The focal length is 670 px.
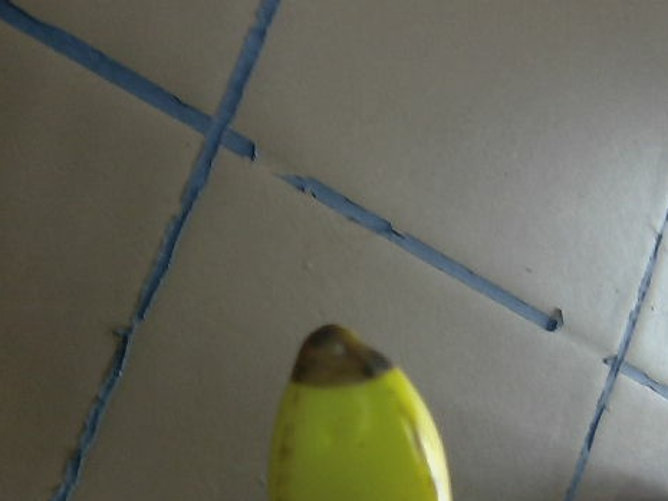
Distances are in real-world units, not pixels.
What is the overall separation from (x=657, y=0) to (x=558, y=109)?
141 millimetres

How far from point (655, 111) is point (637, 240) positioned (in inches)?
4.12

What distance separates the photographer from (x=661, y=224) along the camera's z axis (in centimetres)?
57.1

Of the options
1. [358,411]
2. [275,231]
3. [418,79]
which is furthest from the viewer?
[418,79]

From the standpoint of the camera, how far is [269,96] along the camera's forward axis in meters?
0.360

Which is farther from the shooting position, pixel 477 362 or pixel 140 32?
pixel 477 362

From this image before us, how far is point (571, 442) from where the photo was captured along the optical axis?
536 mm

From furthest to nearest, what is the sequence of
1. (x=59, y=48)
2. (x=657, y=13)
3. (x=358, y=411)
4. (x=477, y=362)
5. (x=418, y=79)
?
(x=657, y=13), (x=477, y=362), (x=418, y=79), (x=59, y=48), (x=358, y=411)

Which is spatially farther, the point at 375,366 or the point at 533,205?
the point at 533,205

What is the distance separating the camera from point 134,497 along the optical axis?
1.115 ft

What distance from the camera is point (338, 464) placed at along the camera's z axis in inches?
5.04

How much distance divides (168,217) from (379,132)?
0.139 meters

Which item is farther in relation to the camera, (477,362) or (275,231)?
(477,362)

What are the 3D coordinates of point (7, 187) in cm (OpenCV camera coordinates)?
(-14.4, -2.8, 29.4)

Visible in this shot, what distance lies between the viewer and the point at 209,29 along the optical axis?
338 mm

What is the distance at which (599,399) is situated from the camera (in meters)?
0.551

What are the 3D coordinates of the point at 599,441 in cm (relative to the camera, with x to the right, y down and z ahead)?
(22.2, 16.0, 55.6)

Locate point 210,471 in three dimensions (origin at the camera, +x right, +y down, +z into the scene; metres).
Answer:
(-0.068, 0.122, 0.362)

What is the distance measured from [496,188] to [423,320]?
0.105 metres

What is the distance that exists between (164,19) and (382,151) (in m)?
0.146

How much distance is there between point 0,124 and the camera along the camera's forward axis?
290mm

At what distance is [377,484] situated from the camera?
4.95 inches

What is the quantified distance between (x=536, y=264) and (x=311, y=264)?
19.3cm
